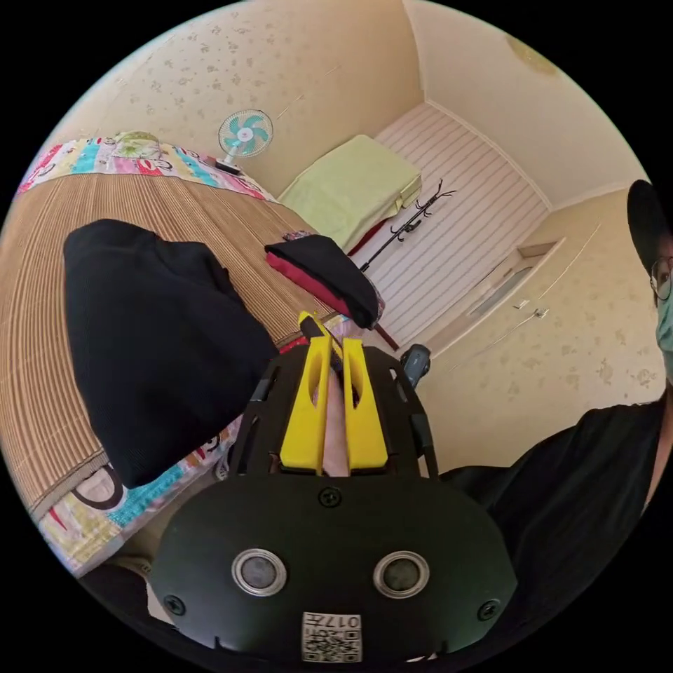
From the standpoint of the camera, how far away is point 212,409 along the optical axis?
21.0 cm

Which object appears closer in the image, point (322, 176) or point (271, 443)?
point (271, 443)

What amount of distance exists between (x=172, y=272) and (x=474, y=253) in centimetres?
275.9

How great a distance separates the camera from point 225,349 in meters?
0.255

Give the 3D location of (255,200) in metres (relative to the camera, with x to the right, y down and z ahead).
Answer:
(-0.451, -0.765, 0.845)

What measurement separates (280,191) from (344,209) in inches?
31.03

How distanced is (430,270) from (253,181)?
2119mm

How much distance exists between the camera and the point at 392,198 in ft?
5.657

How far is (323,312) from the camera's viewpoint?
23.62 inches

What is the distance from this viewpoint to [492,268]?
1934mm

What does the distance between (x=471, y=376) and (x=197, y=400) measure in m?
1.217

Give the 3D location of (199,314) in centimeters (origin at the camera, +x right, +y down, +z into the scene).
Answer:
(-20.1, -4.1, 24.1)

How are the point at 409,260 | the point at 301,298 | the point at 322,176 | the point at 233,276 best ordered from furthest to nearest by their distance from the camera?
the point at 409,260 → the point at 322,176 → the point at 301,298 → the point at 233,276

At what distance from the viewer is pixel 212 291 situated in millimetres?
277

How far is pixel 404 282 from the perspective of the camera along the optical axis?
2.371 metres

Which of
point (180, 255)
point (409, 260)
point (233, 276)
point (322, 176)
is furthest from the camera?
point (409, 260)

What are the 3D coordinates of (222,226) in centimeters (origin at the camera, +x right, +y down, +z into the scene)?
(-37.0, -37.0, 49.6)

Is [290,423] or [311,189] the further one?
[311,189]

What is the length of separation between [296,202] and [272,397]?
7.937 ft

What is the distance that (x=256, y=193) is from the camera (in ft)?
3.079

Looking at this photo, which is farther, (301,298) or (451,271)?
(451,271)

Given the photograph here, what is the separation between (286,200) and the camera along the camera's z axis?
6.106 ft

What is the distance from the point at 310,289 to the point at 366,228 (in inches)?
71.88
